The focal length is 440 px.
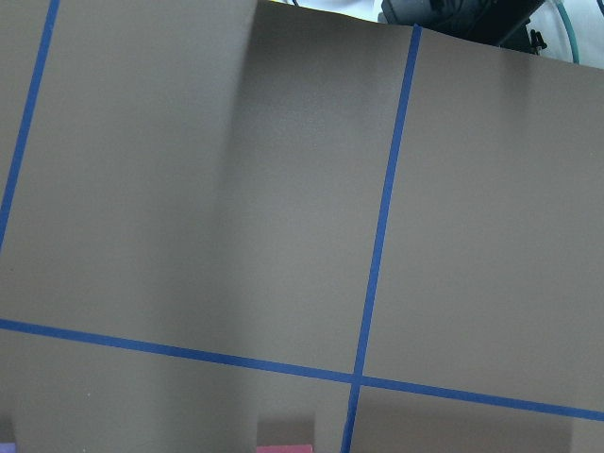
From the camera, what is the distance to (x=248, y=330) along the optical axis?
1.549ft

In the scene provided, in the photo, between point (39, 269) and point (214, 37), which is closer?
point (39, 269)

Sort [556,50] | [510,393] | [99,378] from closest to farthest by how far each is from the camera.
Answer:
[99,378], [510,393], [556,50]

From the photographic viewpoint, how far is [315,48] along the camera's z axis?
1.633ft

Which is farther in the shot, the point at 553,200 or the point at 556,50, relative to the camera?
the point at 556,50

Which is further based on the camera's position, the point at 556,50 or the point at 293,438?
the point at 556,50

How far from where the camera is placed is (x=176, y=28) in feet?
1.60

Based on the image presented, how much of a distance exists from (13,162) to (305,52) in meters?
0.34

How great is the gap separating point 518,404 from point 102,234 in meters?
0.50

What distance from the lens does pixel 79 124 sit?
0.47 meters

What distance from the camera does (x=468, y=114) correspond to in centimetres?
50.6

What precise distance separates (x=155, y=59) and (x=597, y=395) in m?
0.63

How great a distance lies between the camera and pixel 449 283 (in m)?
0.49

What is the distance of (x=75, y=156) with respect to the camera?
471 millimetres

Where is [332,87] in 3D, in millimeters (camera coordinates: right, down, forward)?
(35, -157, 496)

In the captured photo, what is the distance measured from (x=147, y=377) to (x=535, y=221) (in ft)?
1.53

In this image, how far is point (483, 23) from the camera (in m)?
0.53

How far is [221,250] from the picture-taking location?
476 millimetres

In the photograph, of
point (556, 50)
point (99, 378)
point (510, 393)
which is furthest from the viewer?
point (556, 50)

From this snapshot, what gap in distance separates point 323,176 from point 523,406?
34.4 centimetres

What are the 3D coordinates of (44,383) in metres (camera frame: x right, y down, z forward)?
(-0.269, 0.166, 0.453)

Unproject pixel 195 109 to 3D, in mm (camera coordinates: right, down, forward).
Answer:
(-118, -129, 483)

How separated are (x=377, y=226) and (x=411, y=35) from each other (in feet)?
0.75
